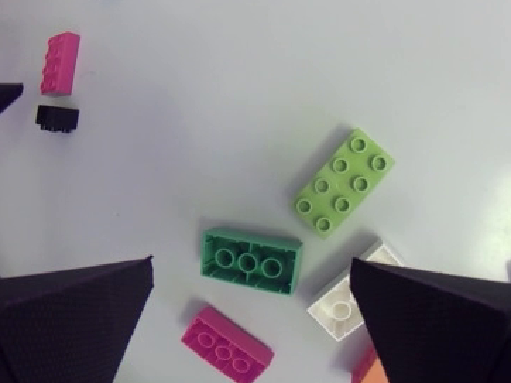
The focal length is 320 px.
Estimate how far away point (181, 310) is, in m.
0.243
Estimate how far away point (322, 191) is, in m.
0.184
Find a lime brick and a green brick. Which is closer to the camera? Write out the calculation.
Lime brick: at (343, 181), depth ≈ 18.1 cm
Green brick: at (251, 257), depth ≈ 20.8 cm
Compare the depths: 18.1 < 20.8
Closer to the camera: lime brick
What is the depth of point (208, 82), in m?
0.225
